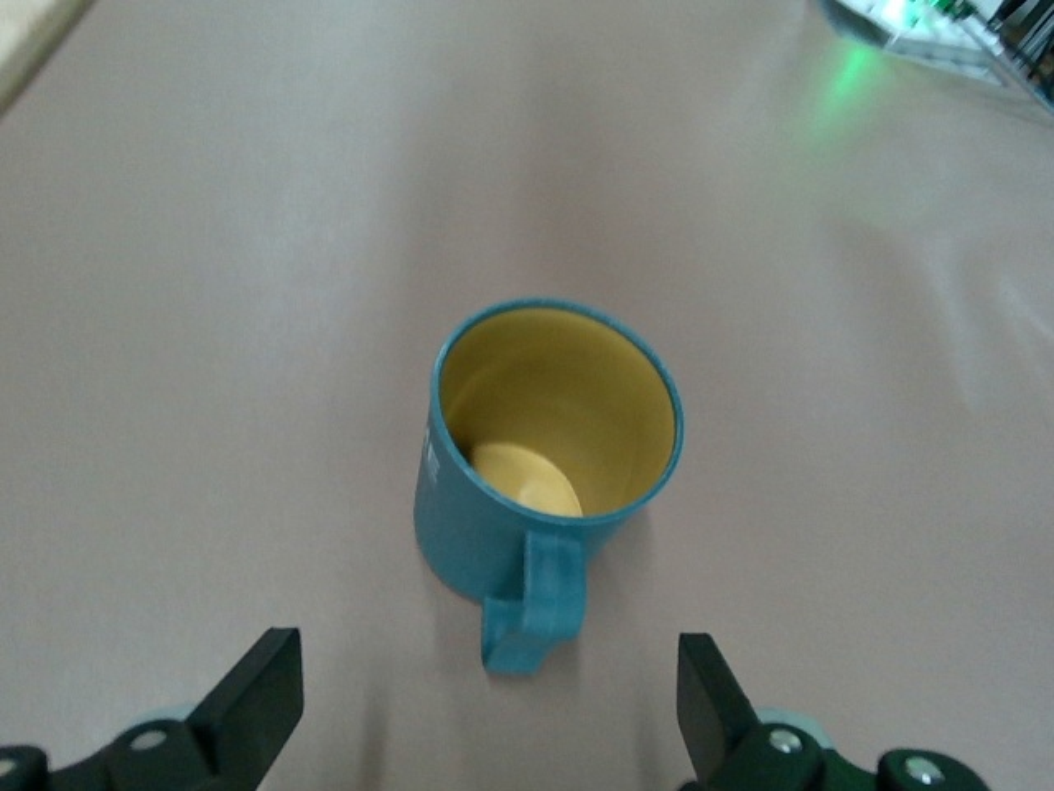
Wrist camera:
<question>Report the longest visible dimension of the cup.
1) 3.0 inches
2) 2.0 inches
3) 6.9 inches
4) 4.6 inches</question>
<answer>4</answer>
<question>how wide would u say the cup is
1) 1.1 inches
2) 2.4 inches
3) 0.5 inches</question>
<answer>2</answer>
